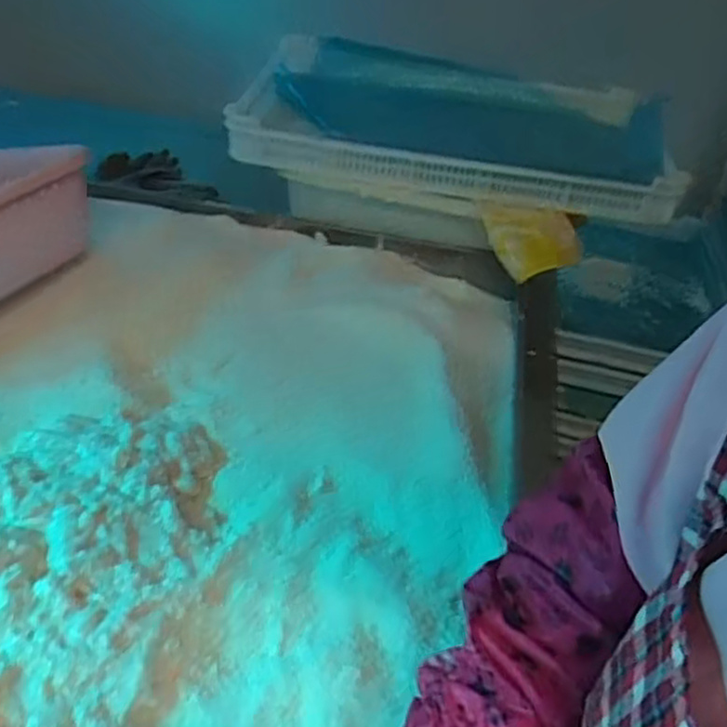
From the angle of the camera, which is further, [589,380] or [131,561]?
[589,380]

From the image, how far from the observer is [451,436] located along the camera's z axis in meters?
0.711

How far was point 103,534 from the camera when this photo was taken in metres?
0.553

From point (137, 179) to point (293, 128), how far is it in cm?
28.1

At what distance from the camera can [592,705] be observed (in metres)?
0.311

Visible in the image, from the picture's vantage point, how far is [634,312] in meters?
1.508

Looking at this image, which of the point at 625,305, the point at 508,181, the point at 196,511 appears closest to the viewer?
the point at 196,511

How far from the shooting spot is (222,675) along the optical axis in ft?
1.683

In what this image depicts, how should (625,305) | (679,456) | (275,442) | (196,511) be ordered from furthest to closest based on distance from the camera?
(625,305) > (275,442) > (196,511) > (679,456)

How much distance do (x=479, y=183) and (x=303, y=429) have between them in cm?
42.3

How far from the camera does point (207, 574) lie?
1.831 ft

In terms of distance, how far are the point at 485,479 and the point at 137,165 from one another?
787 mm

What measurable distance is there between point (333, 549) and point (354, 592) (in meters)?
0.045

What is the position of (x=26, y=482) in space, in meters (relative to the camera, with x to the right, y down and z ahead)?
(-0.258, 0.091, 0.573)

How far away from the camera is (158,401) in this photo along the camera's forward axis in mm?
697

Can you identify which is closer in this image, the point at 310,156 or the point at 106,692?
the point at 106,692

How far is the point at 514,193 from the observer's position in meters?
0.946

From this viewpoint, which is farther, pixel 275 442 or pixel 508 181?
pixel 508 181

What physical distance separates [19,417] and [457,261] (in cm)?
57.0

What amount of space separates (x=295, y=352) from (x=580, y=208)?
42.4 cm

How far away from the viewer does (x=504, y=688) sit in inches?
14.09

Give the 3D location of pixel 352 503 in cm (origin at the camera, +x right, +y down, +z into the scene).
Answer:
(-0.9, 12.2, 65.4)

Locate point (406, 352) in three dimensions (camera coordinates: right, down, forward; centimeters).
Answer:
(4.5, -1.1, 78.6)
